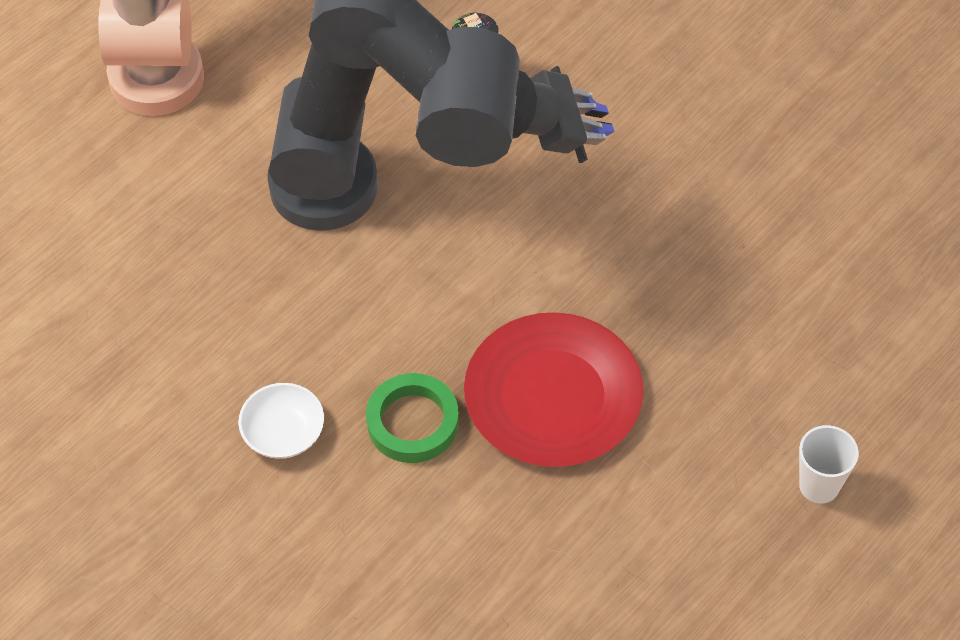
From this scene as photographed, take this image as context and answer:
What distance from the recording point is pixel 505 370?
245.5cm

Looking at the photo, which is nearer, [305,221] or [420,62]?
[420,62]

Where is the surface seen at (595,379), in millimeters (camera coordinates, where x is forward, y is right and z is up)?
(2449, 139, -72)

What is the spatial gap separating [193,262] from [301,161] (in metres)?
0.204

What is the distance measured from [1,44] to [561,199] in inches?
31.41

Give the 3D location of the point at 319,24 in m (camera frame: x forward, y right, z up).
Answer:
(2.253, -0.178, 0.328)

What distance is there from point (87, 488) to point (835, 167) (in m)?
1.030

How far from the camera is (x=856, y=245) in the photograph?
8.384 ft

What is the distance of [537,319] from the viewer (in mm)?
2481

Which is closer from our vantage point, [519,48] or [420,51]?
[420,51]

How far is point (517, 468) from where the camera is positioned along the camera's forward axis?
238.9 cm

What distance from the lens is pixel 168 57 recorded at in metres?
2.596

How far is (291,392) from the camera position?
2.428 meters

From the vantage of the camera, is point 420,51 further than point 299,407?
No

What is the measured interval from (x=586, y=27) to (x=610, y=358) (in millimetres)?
535

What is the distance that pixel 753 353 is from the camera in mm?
2471

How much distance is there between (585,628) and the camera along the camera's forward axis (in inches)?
89.69

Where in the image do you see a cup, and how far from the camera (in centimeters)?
[825, 462], 236.8 centimeters
